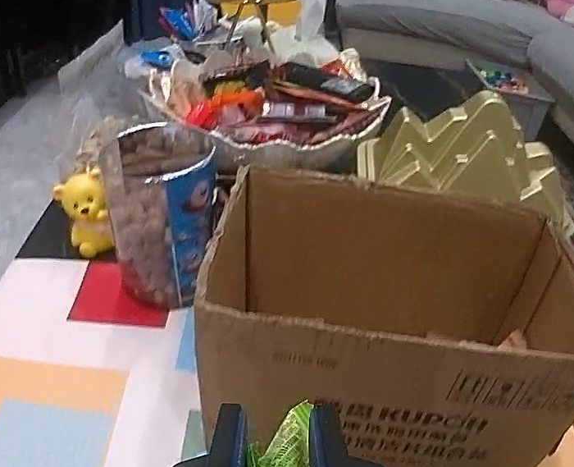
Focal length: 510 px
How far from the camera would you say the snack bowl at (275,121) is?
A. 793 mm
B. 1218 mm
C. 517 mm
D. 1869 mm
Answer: C
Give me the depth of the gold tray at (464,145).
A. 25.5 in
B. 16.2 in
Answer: B
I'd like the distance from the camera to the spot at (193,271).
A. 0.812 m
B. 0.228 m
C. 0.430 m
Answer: C
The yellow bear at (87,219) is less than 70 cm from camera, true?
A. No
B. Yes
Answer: B
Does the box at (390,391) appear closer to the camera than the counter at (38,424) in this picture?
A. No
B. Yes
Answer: B
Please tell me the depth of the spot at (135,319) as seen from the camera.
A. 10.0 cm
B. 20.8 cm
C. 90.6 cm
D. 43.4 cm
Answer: D
